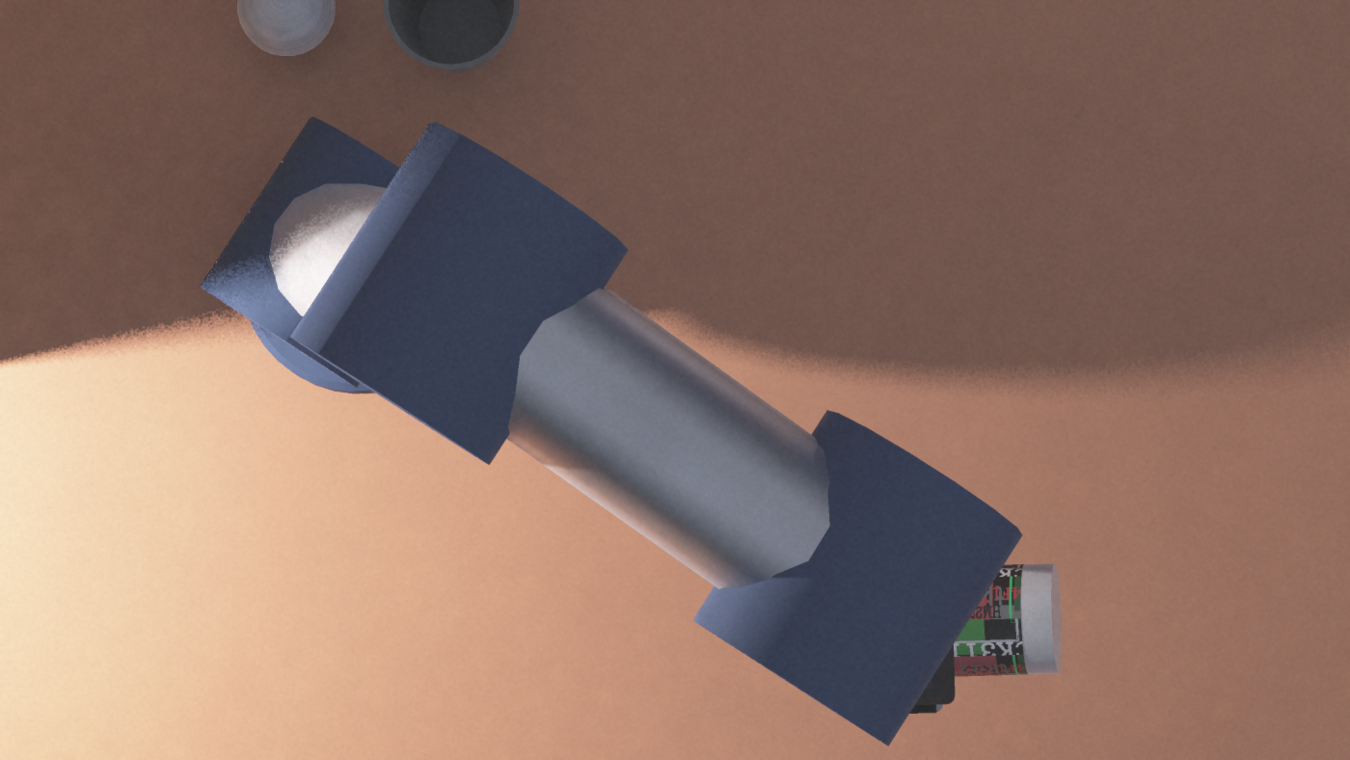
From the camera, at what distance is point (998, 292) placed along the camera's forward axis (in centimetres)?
209.7

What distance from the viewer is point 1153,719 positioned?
6.827 ft

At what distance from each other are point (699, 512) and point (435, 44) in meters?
0.661

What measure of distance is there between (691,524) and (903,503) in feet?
0.295

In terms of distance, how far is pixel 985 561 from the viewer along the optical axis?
5.024ft

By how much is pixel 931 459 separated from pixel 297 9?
452 mm

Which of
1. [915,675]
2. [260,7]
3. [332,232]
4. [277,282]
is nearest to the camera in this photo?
[915,675]

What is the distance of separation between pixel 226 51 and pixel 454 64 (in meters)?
0.167

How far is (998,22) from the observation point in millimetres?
2107

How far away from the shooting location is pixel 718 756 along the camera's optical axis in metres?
2.079

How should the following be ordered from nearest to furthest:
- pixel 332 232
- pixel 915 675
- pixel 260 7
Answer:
pixel 915 675, pixel 332 232, pixel 260 7

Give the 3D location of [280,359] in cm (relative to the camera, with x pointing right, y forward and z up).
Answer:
(-22.8, 206.0, 1.2)

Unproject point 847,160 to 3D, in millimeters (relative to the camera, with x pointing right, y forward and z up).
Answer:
(101, 2102, 129)

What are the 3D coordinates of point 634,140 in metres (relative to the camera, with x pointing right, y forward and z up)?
(-0.024, 2.102, 0.141)

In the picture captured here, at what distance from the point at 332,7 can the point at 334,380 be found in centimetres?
21.7

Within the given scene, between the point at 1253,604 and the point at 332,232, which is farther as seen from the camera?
the point at 1253,604

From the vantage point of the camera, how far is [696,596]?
208.5cm

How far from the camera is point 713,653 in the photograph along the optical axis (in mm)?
2082

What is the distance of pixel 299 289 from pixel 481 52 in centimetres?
36.6

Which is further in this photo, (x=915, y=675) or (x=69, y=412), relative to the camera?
(x=69, y=412)

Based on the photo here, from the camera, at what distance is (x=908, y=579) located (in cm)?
151.1

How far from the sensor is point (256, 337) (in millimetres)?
2094
